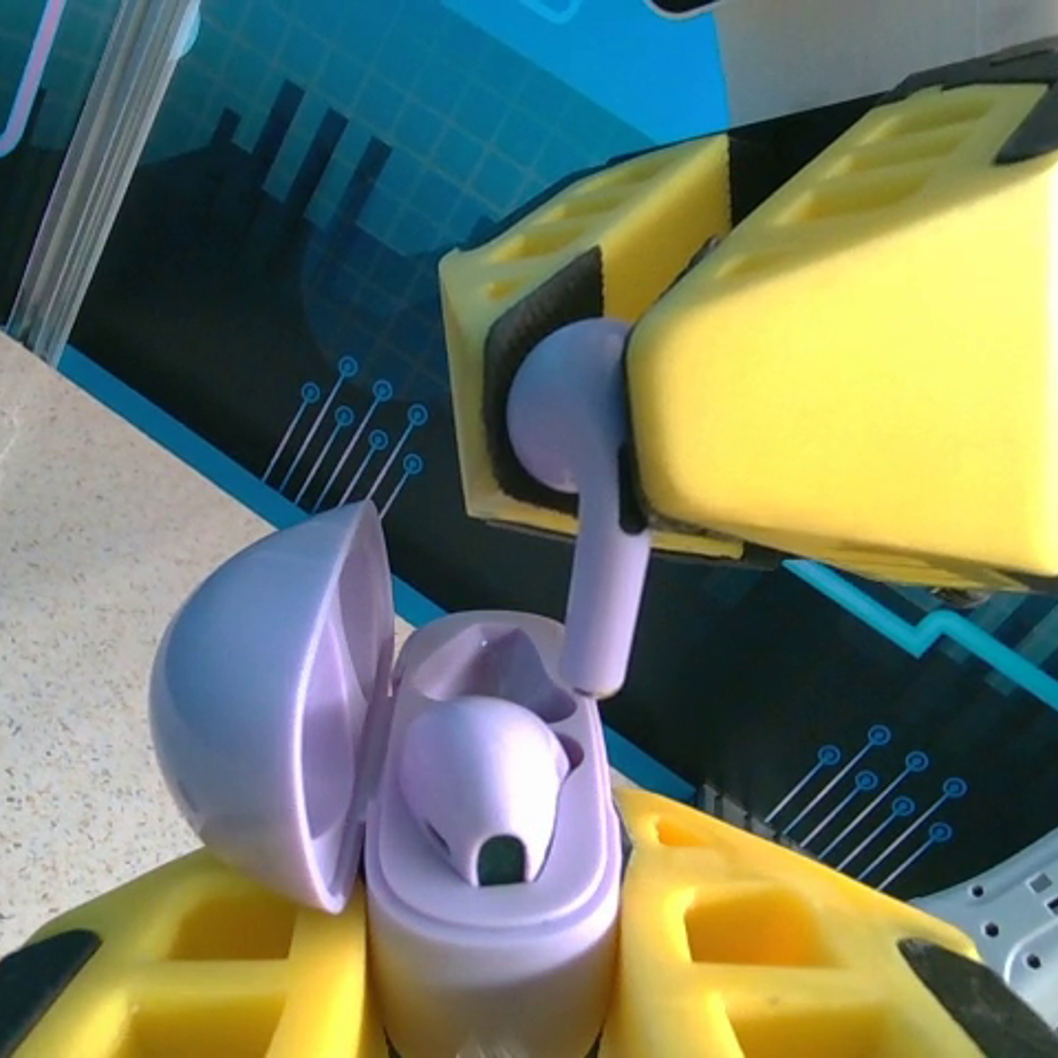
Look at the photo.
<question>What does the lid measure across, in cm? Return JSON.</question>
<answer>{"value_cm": 1.9}</answer>
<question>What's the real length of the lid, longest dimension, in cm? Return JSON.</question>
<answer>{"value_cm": 3.0}</answer>
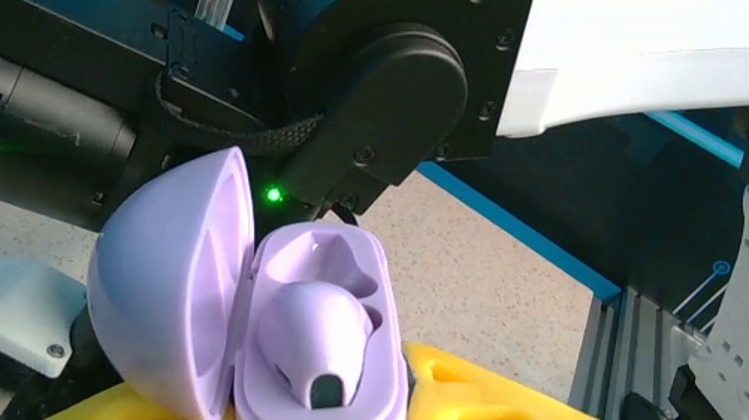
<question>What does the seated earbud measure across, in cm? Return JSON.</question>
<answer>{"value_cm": 1.4}</answer>
